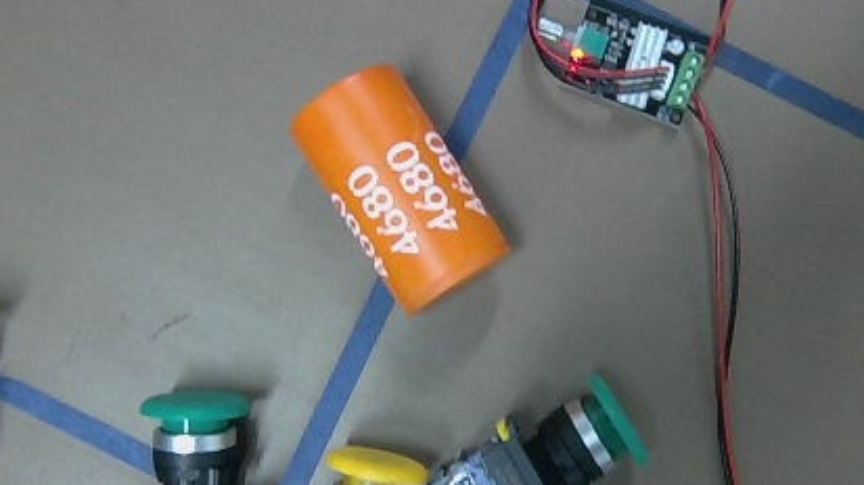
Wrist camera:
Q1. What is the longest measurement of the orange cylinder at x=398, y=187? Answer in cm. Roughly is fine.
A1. 8

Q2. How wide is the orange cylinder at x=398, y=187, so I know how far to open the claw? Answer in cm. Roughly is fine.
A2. 4

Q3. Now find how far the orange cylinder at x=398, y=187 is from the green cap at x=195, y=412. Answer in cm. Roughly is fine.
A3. 11

